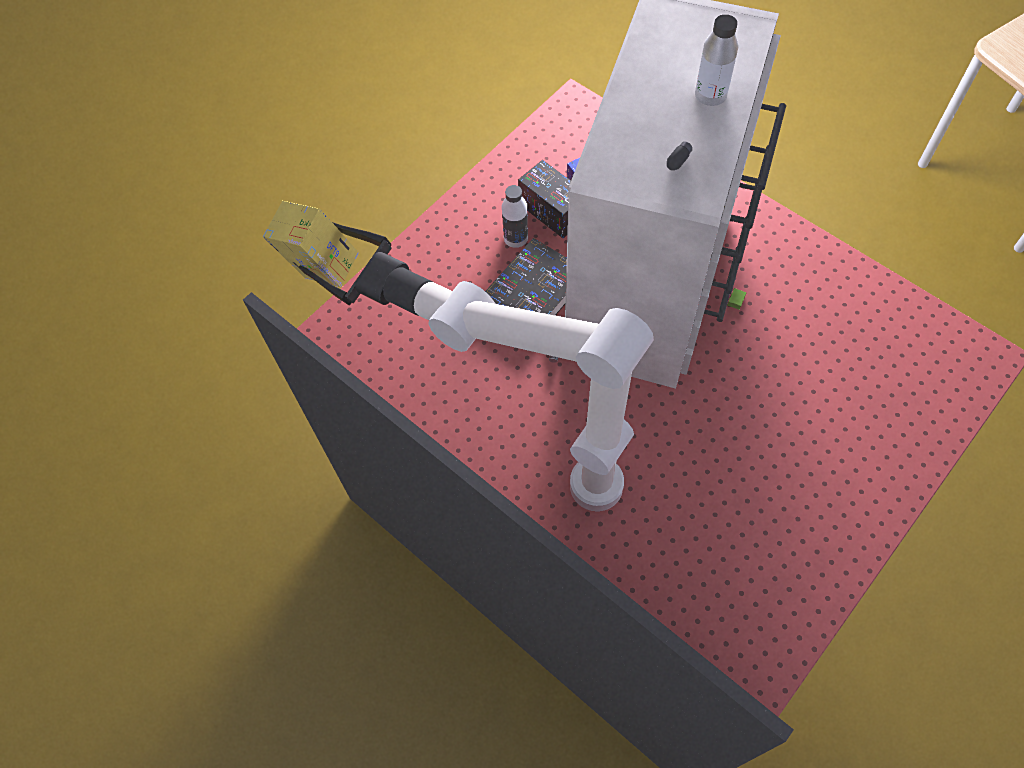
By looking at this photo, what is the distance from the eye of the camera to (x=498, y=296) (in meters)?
1.718

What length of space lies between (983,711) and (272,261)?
2193mm

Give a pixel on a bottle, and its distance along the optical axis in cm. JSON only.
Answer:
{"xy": [717, 62], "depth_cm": 126.3}

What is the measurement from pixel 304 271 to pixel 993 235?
2163mm

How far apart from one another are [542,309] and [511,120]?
1.475 m

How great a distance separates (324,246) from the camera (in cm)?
144.2

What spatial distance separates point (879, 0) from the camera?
125.37 inches

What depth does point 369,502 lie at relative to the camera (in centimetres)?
224.1

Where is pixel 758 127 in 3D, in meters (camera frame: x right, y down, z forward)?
(0.773, -0.804, 2.949)

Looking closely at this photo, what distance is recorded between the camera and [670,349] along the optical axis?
1.545 meters

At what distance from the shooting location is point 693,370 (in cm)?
166.9

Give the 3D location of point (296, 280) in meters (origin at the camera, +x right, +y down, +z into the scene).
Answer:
(-0.629, -0.302, 2.745)

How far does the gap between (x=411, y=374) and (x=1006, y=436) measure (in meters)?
1.658

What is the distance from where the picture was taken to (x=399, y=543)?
7.776 feet

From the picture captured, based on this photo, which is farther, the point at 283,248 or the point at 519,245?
the point at 519,245

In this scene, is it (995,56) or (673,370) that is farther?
(995,56)

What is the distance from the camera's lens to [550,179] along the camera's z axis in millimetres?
1780
